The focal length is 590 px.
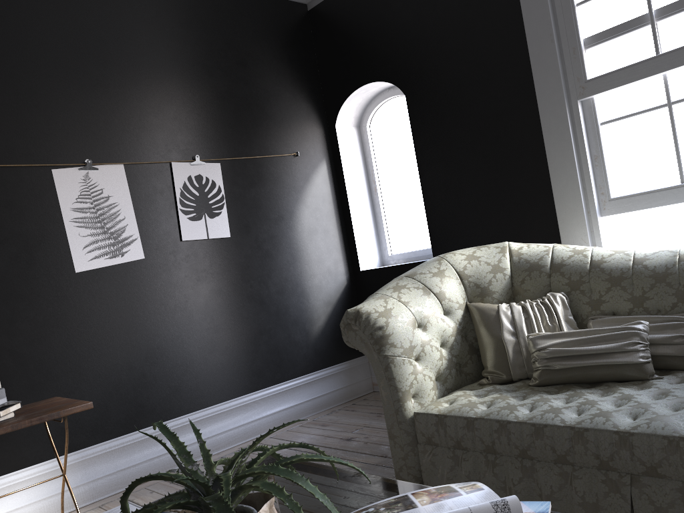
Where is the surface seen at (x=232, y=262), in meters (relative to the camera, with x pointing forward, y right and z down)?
(4.49, -0.83, -0.04)

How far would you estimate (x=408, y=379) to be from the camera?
9.44 feet

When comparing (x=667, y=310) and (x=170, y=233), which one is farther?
(x=170, y=233)

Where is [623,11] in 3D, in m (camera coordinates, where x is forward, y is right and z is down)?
(3.35, 1.59, -1.46)

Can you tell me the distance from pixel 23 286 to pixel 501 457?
9.30 ft

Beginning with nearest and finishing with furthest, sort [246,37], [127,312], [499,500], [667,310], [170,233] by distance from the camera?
[499,500]
[667,310]
[127,312]
[170,233]
[246,37]

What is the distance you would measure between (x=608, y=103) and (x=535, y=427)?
2168 millimetres

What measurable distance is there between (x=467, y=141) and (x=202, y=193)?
6.49 ft

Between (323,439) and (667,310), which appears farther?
(323,439)

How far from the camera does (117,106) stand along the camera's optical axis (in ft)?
13.2

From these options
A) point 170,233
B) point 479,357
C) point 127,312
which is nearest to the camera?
point 479,357

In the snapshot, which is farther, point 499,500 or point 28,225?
point 28,225

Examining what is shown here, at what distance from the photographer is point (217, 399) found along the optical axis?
14.0ft

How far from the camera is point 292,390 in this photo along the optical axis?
4.72 m

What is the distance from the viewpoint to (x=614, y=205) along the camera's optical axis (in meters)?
3.55

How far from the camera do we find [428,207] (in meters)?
4.64

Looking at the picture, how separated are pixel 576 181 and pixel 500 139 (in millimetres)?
692

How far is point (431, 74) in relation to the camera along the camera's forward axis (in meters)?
4.45

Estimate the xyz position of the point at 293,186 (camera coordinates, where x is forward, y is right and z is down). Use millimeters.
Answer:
(4983, -407, -693)

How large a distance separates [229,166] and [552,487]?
3272 mm

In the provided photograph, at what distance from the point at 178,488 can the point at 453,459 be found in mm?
1817

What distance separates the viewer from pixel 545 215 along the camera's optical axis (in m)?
3.94

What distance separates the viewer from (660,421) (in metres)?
2.06
